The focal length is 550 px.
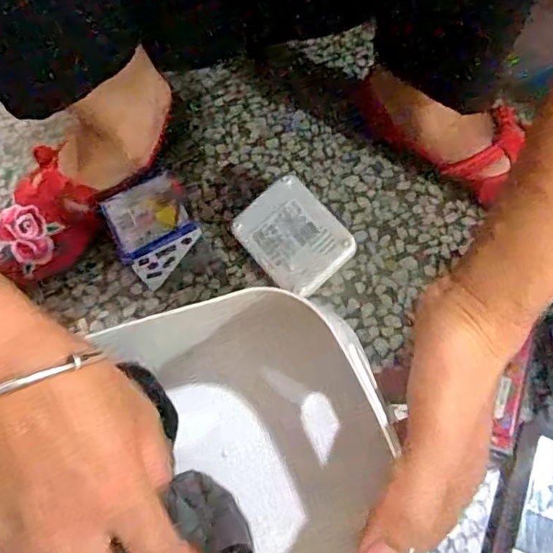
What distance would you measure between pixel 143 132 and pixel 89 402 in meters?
0.28

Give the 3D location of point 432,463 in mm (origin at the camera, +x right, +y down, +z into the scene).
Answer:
(60, 72, 209)

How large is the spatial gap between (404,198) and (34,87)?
30.8 cm

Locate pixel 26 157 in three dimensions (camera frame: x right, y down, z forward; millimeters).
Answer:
(-242, -119, 571)

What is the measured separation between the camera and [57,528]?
24.5 centimetres

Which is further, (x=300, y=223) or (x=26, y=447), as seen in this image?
(x=300, y=223)

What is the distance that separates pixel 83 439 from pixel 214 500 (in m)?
0.09

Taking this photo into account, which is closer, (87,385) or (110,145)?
(87,385)

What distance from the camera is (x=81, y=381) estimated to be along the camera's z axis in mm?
263

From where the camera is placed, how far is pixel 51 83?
383 millimetres

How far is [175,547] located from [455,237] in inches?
13.17

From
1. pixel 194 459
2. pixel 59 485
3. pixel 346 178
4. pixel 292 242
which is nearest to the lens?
pixel 59 485

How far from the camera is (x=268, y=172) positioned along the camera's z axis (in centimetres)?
53.3

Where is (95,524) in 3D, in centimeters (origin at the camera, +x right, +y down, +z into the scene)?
(-7.6, 10.5, 24.9)

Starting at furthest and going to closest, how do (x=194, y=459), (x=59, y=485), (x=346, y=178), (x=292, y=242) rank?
(x=346, y=178)
(x=292, y=242)
(x=194, y=459)
(x=59, y=485)

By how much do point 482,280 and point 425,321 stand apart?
3.0 cm

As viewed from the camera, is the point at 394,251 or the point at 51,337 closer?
the point at 51,337

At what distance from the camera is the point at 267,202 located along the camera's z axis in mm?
464

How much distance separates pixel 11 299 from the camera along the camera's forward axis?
26.5cm

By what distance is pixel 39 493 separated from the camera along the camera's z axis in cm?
24.6

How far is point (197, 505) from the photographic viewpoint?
306mm

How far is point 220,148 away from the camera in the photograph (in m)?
0.55

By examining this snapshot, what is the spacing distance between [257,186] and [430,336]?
0.33 metres
